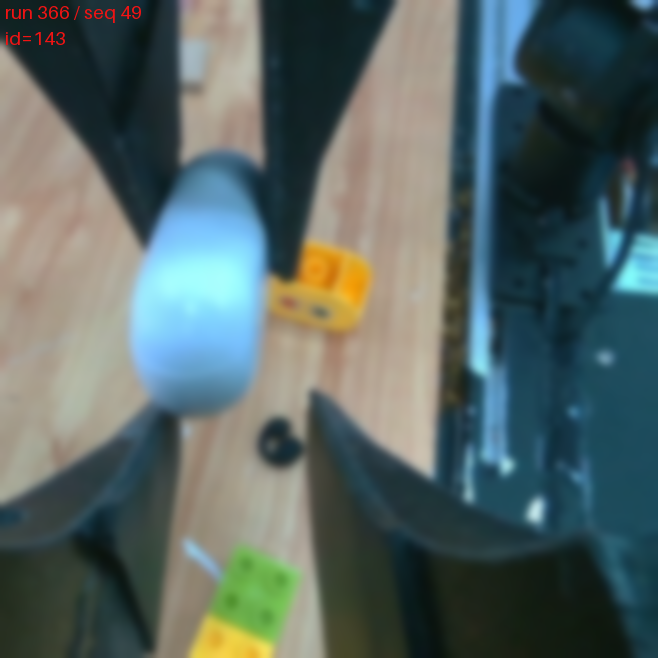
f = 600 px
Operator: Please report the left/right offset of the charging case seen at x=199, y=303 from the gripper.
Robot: Left: 0.7 cm
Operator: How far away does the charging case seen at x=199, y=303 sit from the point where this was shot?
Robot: 10.2 cm
